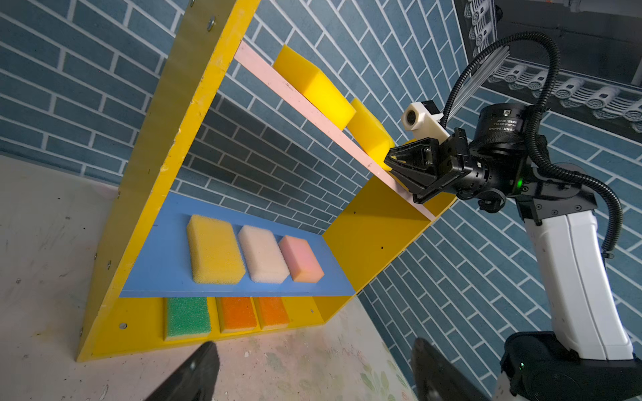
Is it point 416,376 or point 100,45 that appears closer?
point 416,376

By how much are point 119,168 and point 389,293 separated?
0.92 meters

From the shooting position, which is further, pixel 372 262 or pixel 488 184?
pixel 372 262

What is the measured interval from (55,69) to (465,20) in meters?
1.00

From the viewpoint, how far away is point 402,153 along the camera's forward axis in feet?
1.06

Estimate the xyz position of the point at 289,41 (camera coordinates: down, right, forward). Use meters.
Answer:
(-0.381, -0.053, 0.517)

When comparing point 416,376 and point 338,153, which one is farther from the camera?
point 338,153

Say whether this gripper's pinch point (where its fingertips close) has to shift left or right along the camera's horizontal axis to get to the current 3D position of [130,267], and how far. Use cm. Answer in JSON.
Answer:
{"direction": "left", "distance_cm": 18.8}

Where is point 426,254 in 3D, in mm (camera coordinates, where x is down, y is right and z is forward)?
(122, 416, 820)

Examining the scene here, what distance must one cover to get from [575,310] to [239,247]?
1.586 ft

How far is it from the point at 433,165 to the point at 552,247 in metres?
0.17

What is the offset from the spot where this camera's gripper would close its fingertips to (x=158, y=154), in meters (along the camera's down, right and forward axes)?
(-0.106, -0.140, 0.111)

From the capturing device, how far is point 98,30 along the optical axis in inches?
15.30

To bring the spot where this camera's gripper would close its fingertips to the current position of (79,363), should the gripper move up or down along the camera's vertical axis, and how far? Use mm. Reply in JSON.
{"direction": "down", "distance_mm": 125}

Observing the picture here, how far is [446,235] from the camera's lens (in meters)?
0.79

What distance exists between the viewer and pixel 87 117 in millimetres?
454

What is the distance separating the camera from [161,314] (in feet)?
1.26

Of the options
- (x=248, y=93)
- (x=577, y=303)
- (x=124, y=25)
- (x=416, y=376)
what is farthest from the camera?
(x=248, y=93)

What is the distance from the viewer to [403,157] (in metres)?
0.33

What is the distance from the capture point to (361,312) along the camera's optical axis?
2.763ft

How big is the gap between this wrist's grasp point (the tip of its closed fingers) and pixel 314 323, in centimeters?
56.5

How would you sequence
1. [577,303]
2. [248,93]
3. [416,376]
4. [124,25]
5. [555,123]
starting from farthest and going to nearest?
[555,123]
[248,93]
[124,25]
[577,303]
[416,376]

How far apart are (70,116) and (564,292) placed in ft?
2.79

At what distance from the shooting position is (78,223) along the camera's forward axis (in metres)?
0.41

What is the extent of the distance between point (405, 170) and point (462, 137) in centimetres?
7.6

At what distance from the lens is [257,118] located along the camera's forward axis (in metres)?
0.59

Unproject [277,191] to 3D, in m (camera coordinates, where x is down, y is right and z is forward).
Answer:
(-0.088, -0.124, 0.776)
